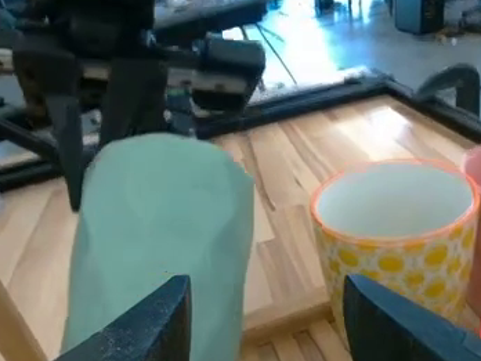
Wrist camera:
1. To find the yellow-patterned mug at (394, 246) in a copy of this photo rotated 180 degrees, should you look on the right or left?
Left.
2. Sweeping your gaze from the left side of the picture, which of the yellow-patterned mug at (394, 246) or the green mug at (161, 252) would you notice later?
The yellow-patterned mug.
